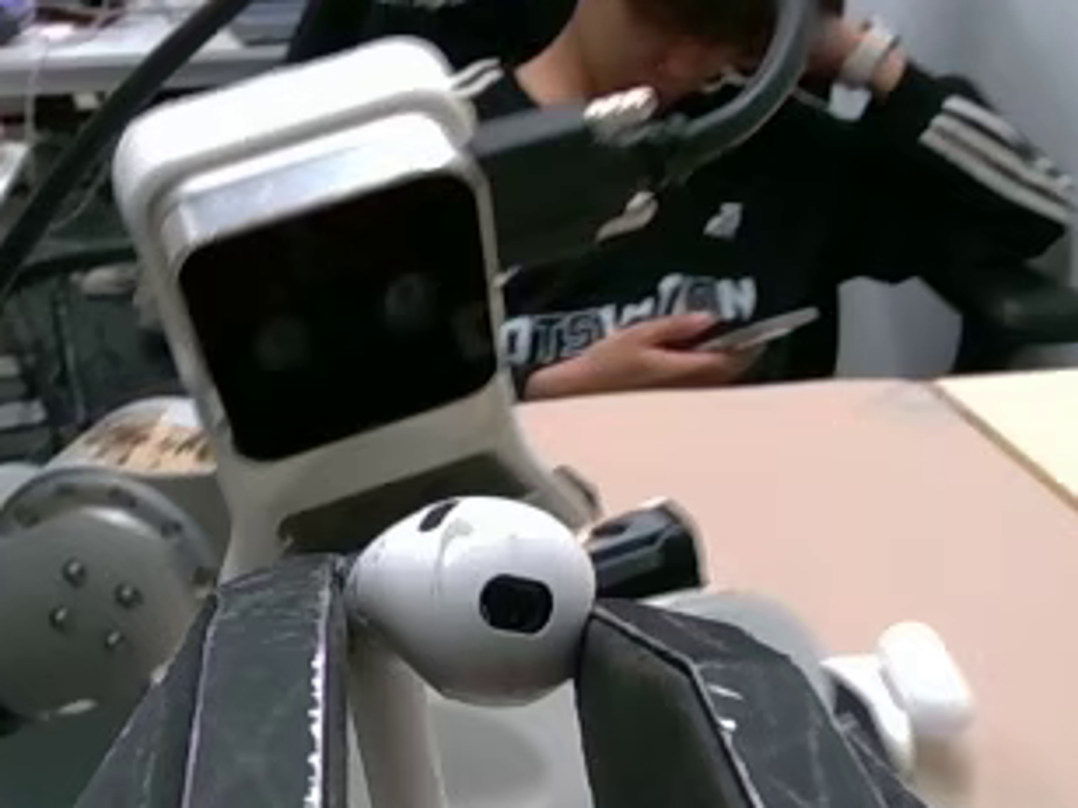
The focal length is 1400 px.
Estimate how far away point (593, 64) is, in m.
1.150
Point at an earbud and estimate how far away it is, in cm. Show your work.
Pixel: (474, 589)
Edges: (404, 522), (571, 672)
Apparent size = √((571 − 404)² + (672 − 522)²) = 224 px
Physical size ≈ 1.7 cm
Depth = focal length × physical size ÷ apparent size = 1400 × 1.7 ÷ 224 = 10.6 cm
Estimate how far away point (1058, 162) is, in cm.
120.4
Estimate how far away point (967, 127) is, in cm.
110.9
